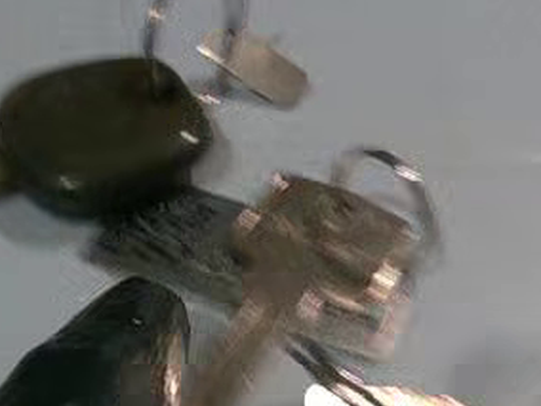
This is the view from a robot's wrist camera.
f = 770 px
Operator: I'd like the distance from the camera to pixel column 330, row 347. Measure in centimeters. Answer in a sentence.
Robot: It's 11.3 centimeters away.
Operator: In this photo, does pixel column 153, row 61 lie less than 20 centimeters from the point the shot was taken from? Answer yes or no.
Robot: Yes.
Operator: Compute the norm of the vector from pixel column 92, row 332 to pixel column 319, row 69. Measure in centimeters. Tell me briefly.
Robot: ~9.3 centimeters
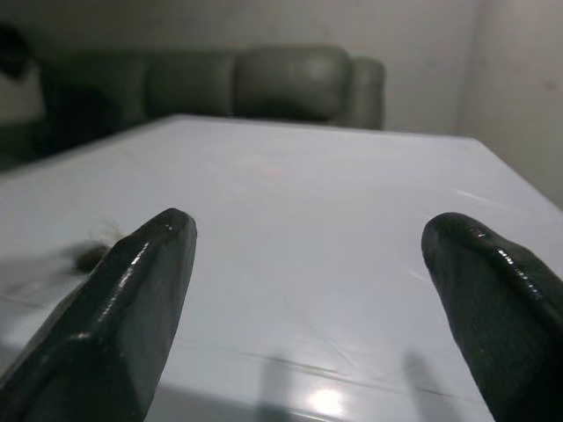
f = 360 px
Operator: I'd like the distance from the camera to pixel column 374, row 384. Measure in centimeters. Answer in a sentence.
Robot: It's 19.6 centimeters away.
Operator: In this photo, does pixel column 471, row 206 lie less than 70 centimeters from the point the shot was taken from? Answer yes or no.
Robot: Yes.
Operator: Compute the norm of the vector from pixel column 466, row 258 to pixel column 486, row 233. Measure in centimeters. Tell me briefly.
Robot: ~0.7 centimeters
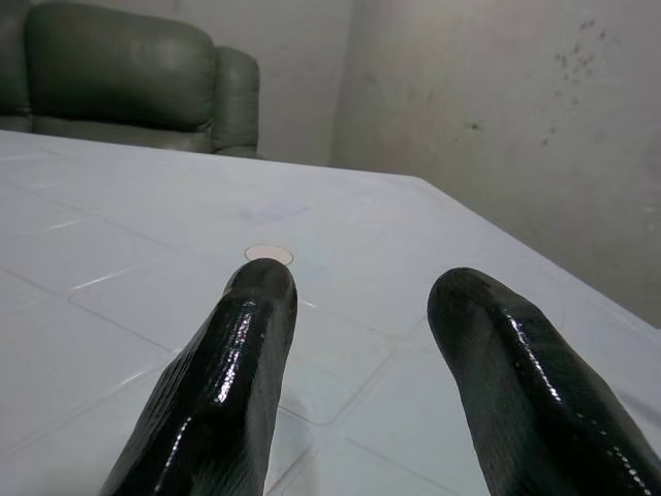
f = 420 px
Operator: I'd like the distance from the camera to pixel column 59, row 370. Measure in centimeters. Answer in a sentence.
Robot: It's 23.9 centimeters away.
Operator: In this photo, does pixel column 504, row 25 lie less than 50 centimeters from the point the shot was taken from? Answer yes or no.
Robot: No.
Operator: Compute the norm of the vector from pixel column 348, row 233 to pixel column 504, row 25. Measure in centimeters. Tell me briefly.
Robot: ~66.6 centimeters
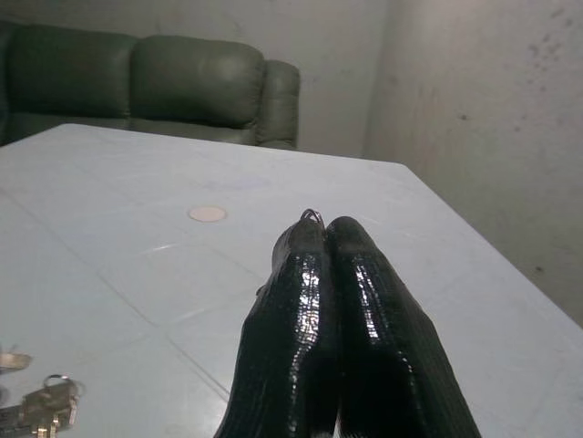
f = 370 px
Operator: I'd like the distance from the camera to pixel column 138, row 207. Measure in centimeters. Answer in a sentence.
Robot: It's 48.3 centimeters away.
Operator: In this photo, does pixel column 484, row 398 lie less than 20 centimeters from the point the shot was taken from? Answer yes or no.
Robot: No.
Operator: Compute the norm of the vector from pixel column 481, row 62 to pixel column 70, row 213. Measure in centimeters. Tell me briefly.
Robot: ~87.7 centimeters
